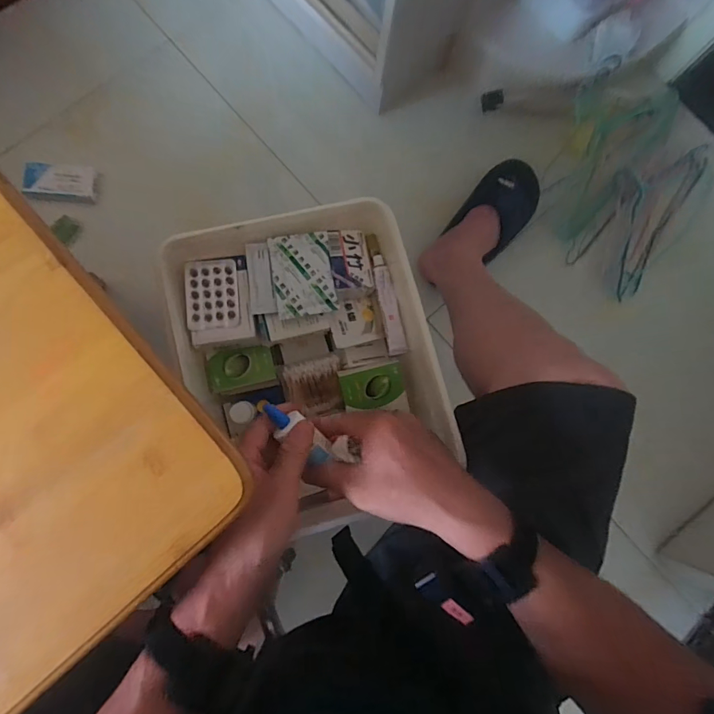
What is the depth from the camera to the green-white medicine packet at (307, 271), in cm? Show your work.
Edges: (296, 234), (308, 316)
Actual size across the view ≈ 9.4 cm
Size in the image = √((308 − 296)² + (316 − 234)²) = 83 px
Focal length ≈ 420 px
Depth = focal length × actual size / size in the image = 420 × 9.4 / 83 = 47.6 cm
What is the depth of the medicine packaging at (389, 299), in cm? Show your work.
Edges: (378, 254), (399, 355)
Actual size across the view ≈ 12.5 cm
Size in the image = √((399 − 378)² + (355 − 254)²) = 103 px
Depth = focal length × actual size / size in the image = 420 × 12.5 / 103 = 51.0 cm
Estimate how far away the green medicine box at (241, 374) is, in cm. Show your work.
Edges: (205, 370), (277, 370)
Actual size across the view ≈ 9.0 cm
Size in the image = 277 − 205 = 72 px
Depth = focal length × actual size / size in the image = 420 × 9.0 / 72 = 52.5 cm
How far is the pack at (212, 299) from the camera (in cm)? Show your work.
Edges: (212, 260), (212, 329)
Actual size across the view ≈ 7.8 cm
Size in the image = 329 − 260 = 69 px
Depth = focal length × actual size / size in the image = 420 × 7.8 / 69 = 47.5 cm
